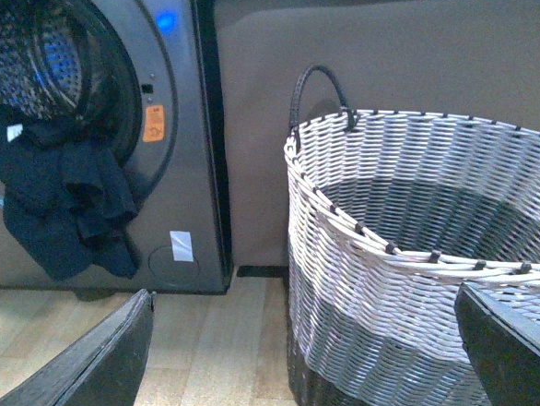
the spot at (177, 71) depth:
607 mm
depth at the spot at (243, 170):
701 mm
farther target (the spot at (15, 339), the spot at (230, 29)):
the spot at (15, 339)
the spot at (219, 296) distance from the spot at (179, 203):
280 mm
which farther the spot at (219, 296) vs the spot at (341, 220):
the spot at (219, 296)
